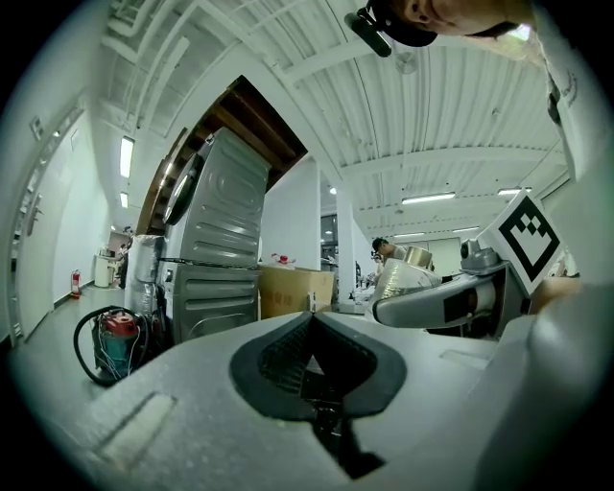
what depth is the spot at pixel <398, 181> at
8.1 ft
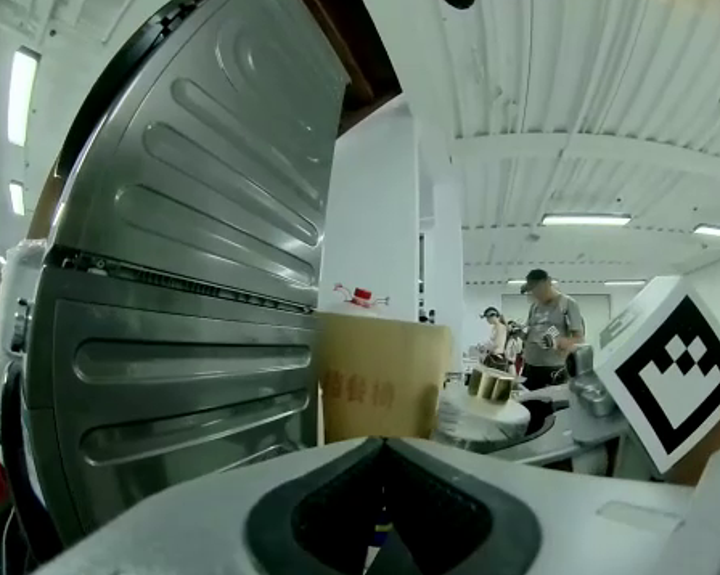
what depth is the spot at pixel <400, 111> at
5.2 ft
